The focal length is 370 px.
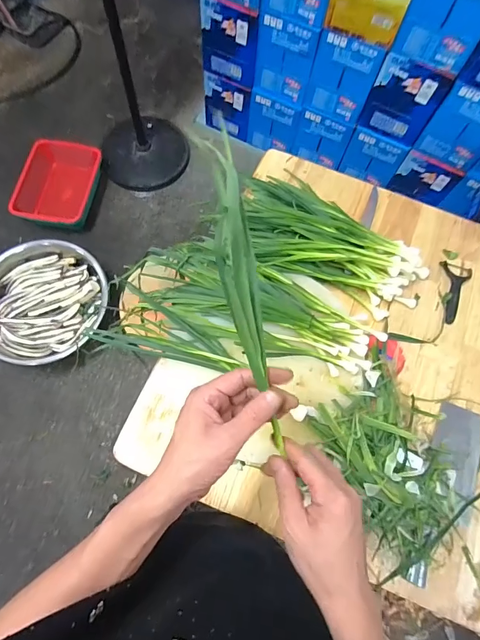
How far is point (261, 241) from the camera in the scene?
742 millimetres

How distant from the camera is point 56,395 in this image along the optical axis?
1.39m

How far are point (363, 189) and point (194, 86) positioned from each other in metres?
1.52

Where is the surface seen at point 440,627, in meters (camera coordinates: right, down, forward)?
(0.657, 1.008, 1.230)

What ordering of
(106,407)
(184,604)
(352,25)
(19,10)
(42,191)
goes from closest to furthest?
(184,604)
(352,25)
(106,407)
(42,191)
(19,10)

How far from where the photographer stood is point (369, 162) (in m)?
1.56

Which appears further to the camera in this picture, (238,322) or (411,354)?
(411,354)

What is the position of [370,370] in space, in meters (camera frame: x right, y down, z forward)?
(0.243, 0.094, 0.692)

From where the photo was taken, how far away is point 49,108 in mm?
1661

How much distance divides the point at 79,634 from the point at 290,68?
5.349ft

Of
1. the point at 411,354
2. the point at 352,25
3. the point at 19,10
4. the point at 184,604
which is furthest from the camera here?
the point at 19,10

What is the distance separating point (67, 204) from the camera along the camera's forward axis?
1532 millimetres

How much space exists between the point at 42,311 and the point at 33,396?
0.32 metres

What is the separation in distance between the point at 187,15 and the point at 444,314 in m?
2.15

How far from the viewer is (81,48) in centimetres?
195.8

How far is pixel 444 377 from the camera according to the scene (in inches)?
29.43

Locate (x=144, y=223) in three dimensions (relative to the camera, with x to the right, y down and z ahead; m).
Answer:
(-0.413, -0.417, 1.598)

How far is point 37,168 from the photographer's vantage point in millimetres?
1567

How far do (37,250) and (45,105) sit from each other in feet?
2.39

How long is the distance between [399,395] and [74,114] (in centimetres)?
179.8

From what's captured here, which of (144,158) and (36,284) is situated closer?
(36,284)

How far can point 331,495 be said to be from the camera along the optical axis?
329 mm

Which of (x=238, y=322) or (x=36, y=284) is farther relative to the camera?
(x=36, y=284)
